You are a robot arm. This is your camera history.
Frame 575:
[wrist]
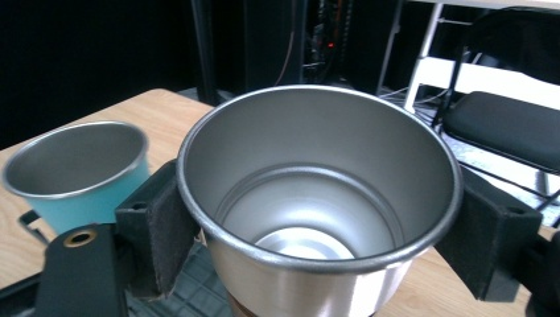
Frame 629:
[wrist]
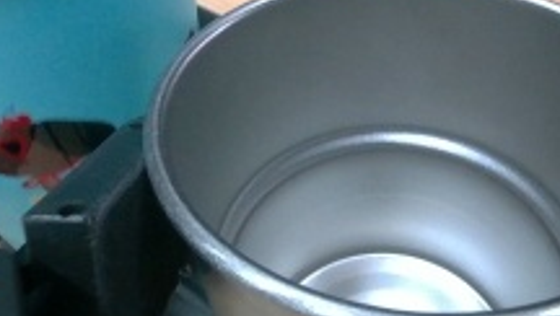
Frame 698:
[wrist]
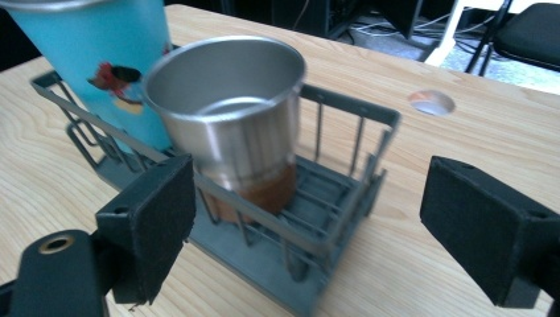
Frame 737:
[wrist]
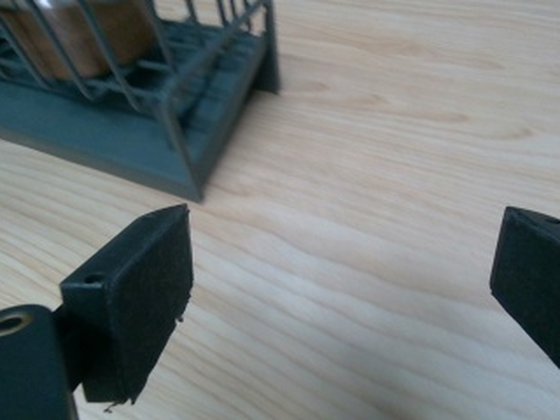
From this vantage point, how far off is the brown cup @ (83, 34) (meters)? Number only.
0.167
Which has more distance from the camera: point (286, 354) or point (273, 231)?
point (273, 231)
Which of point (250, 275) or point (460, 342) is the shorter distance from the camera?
point (460, 342)
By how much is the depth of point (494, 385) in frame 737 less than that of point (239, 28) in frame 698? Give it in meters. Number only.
0.377
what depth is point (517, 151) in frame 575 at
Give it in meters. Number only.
0.808
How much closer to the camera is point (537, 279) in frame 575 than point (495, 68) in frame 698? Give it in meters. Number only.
1.399
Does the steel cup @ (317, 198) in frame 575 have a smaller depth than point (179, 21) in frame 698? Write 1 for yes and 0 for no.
1
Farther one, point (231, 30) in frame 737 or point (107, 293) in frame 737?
point (231, 30) in frame 737
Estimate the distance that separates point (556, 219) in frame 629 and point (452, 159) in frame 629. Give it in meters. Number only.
0.028
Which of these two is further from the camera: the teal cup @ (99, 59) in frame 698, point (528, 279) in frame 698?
teal cup @ (99, 59) in frame 698
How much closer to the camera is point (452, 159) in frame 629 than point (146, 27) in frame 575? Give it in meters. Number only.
1.165
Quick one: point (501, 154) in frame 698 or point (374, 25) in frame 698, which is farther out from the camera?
point (374, 25) in frame 698
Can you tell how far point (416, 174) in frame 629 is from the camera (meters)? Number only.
0.137
